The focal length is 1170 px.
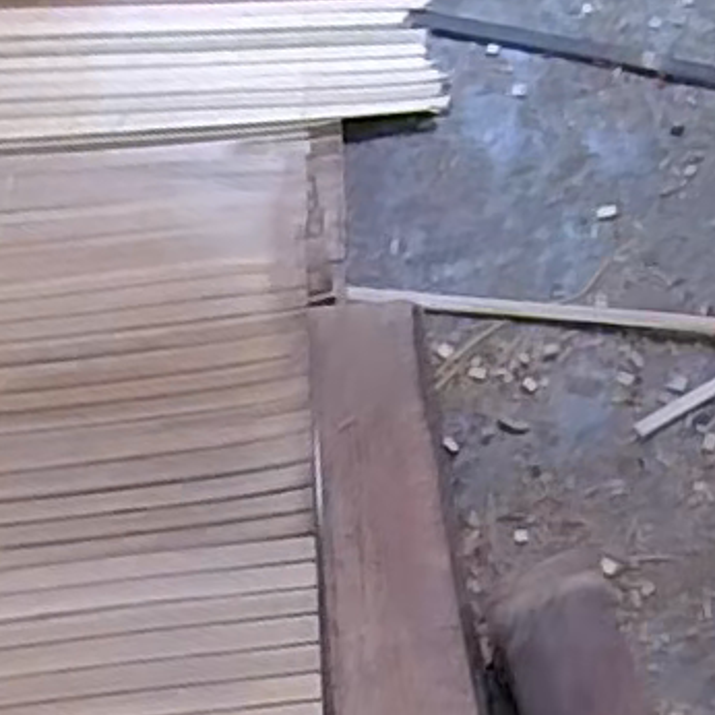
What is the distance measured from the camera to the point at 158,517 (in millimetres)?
613

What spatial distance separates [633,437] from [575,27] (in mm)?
295

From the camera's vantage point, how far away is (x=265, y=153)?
69.5 centimetres

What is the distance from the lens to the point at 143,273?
0.640 meters

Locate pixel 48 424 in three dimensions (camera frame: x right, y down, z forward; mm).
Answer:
(-159, 34, 619)

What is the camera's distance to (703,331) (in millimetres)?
693

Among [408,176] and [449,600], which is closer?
[449,600]

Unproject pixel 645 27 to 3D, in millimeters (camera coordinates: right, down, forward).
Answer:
(197, -226, 780)

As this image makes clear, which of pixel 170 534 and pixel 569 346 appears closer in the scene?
pixel 170 534

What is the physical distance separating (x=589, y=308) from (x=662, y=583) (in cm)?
17.0

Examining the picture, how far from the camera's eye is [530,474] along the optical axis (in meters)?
0.663

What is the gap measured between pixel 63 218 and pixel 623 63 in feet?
1.241

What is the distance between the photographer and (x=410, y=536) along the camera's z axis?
1.957ft

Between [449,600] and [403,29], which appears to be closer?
[449,600]

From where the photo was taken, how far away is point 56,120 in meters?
0.750

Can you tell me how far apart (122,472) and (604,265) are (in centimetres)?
31.2

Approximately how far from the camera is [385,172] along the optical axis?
749 mm

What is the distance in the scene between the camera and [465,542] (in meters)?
0.649

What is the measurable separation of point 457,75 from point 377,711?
0.416m

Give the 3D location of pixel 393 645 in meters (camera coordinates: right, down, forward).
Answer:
(0.018, 0.141, 0.576)

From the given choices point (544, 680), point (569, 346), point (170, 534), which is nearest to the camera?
point (544, 680)

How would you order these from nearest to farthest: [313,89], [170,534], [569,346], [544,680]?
[544,680] < [170,534] < [569,346] < [313,89]

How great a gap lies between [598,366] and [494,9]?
0.269 m
